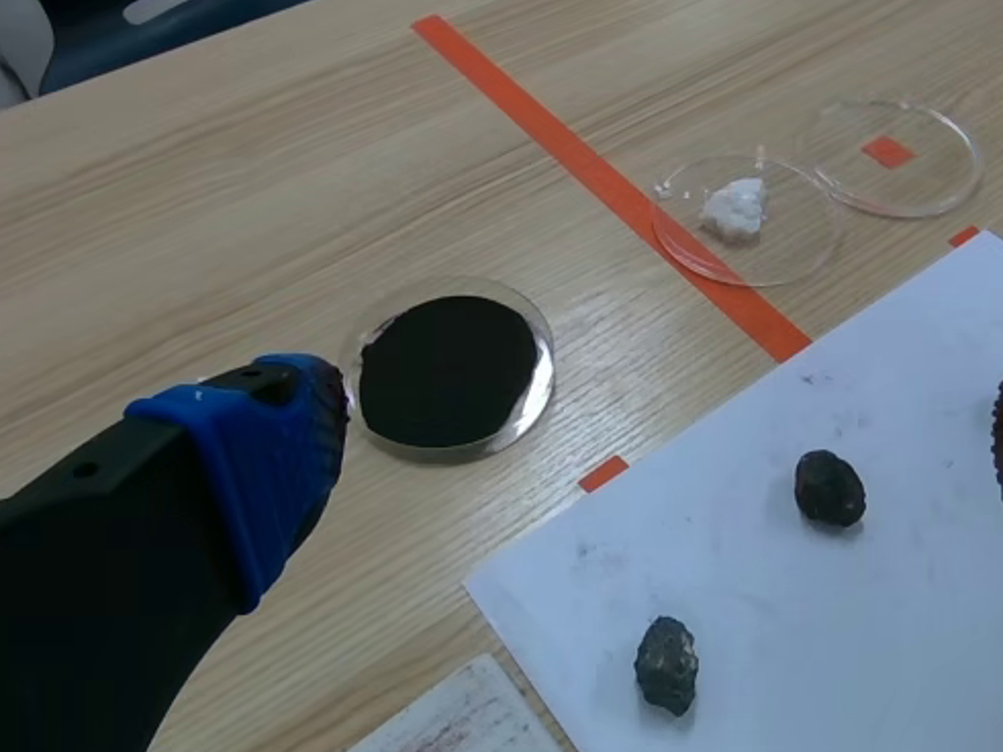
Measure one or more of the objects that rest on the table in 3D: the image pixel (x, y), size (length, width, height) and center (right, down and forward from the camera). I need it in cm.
- clear glass petri dish: [734, 219]; [9.0, 8.3, 1.5]; [11.9, -8.4, 38.0] cm

